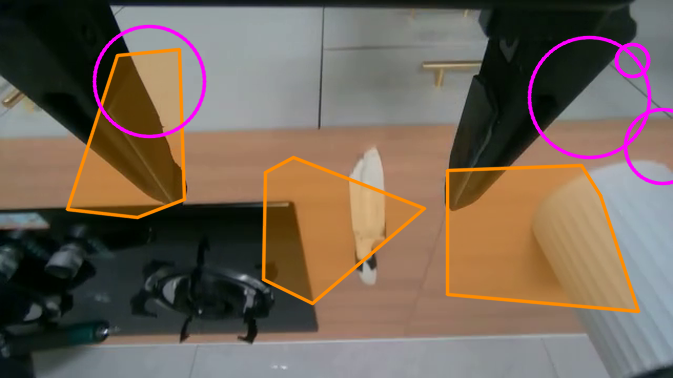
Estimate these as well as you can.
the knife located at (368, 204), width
3.9cm
